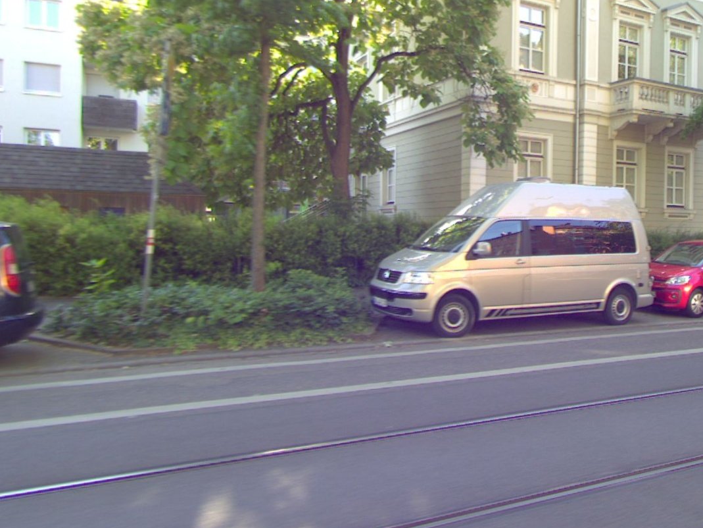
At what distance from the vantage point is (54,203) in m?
13.1

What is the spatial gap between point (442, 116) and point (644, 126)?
6.64 metres

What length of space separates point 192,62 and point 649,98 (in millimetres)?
13338

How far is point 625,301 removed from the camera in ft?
36.4

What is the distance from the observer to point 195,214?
14.4 meters

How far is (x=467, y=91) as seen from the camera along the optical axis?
17176 mm

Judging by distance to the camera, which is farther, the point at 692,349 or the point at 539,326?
the point at 539,326

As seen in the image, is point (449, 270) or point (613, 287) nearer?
point (449, 270)

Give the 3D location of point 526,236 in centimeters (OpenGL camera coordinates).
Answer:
(281, 41, -1015)

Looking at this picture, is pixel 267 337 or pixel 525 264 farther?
pixel 525 264

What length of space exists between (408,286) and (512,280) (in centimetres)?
171

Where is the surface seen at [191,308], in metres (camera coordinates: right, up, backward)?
(-2.13, -0.57, -9.43)

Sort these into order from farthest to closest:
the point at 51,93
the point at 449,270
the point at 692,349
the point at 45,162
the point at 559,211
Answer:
the point at 51,93, the point at 45,162, the point at 559,211, the point at 449,270, the point at 692,349

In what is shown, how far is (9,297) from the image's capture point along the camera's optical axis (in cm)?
794

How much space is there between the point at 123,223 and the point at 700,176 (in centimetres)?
1779

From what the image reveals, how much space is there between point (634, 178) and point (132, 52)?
14.9 metres

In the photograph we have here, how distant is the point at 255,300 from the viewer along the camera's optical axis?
9.30 m

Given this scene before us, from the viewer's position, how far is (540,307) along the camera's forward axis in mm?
10416

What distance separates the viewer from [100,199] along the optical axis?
47.2 ft

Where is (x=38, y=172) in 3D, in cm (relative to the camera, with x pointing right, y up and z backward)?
(-611, 179, -1417)

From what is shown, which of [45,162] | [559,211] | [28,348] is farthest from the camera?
[45,162]

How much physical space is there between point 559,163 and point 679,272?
7.20m

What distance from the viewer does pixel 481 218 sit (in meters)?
10.1
